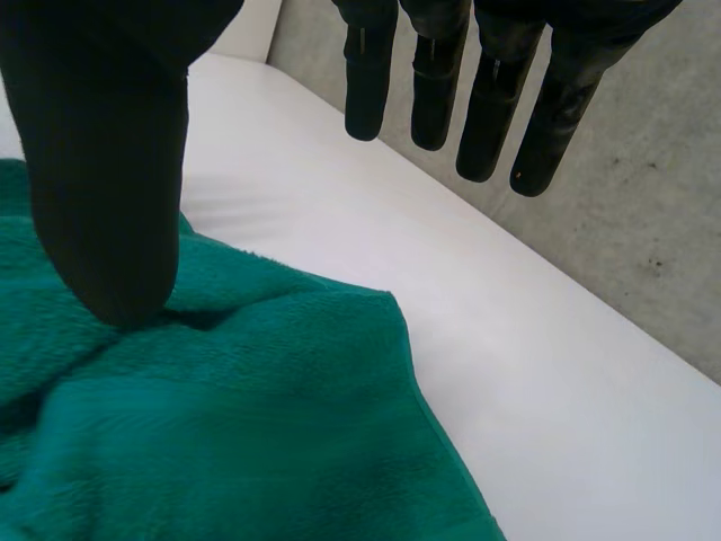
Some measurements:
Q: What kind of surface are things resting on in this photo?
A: Things are resting on a smooth white tabletop.
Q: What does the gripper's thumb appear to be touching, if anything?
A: The green cloth
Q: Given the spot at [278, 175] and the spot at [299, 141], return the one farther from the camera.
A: the spot at [299, 141]
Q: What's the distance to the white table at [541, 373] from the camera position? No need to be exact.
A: 0.40 metres
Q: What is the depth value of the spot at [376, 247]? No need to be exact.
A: 0.47 metres
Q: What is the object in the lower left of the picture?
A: A teal green cloth or towel
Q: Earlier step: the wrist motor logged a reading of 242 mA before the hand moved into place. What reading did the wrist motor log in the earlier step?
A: The wrist motor logged a reading of 242 mA.
